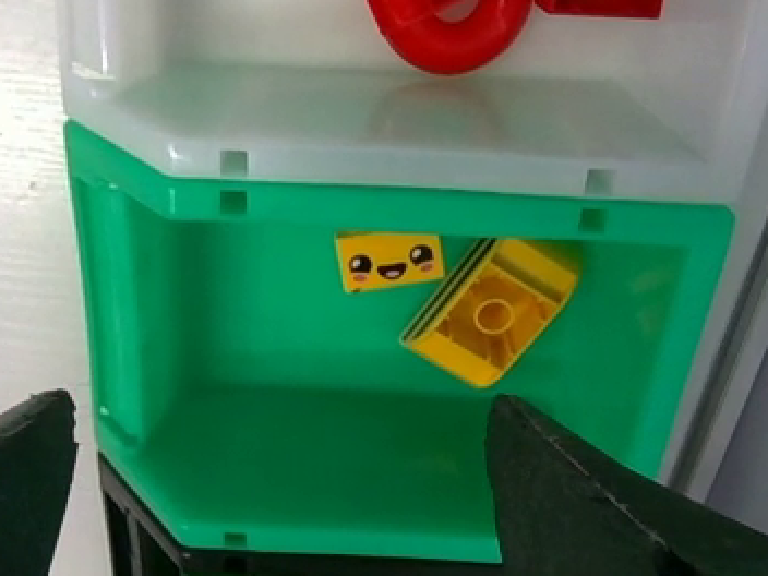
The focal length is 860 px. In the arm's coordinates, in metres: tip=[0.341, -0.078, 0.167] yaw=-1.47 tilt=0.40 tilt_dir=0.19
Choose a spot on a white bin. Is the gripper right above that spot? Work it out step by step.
White bin: pixel (247, 92)
Where the gripper would land: (313, 151)
Gap right in the image ≈ -0.017 m
Gap up in the image ≈ 0.027 m
Image right, in the arm's axes = (cos(yaw), sin(yaw)) = (cos(-1.47), sin(-1.47)) = (0.101, -0.995)
Image up, in the arm's axes = (-sin(yaw), cos(yaw)) = (0.995, 0.101)
Move = gap right * image right + gap up * image up = -0.017 * (0.101, -0.995) + 0.027 * (0.995, 0.101) = (0.025, 0.020) m
Goal = tip + move = (0.341, -0.078) + (0.025, 0.020) = (0.366, -0.058) m
Length of the move = sqrt(0.025^2 + 0.020^2) = 0.032 m
Lined up (within 0.02 m)? 0.032 >= 0.02, so no
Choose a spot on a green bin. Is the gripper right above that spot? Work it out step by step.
Green bin: pixel (356, 452)
Where the gripper would land: (313, 151)
Gap right in the image ≈ 0.015 m
Gap up in the image ≈ -0.096 m
Image right, in the arm's axes = (cos(yaw), sin(yaw)) = (cos(-1.47), sin(-1.47)) = (0.101, -0.995)
Image up, in the arm's axes = (-sin(yaw), cos(yaw)) = (0.995, 0.101)
Move = gap right * image right + gap up * image up = 0.015 * (0.101, -0.995) + (-0.096) * (0.995, 0.101) = (-0.094, -0.025) m
Goal = tip + move = (0.341, -0.078) + (-0.094, -0.025) = (0.247, -0.103) m
Length of the move = sqrt((-0.094)^2 + (-0.025)^2) = 0.097 m
Lined up (within 0.02 m)? 0.097 >= 0.02, so no
